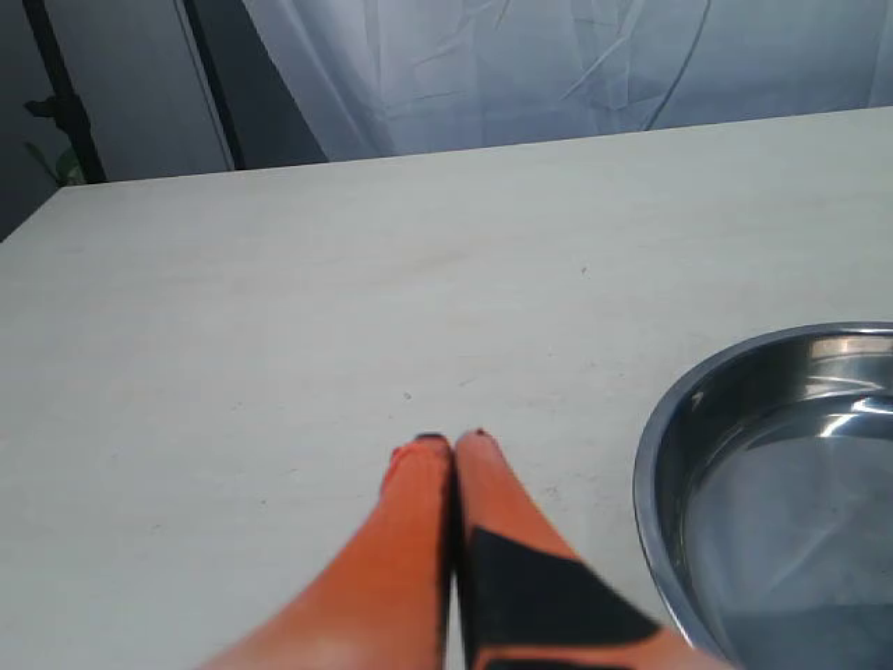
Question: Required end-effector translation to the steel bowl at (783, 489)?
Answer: right 6.2 in / down 4.9 in / forward 6.8 in

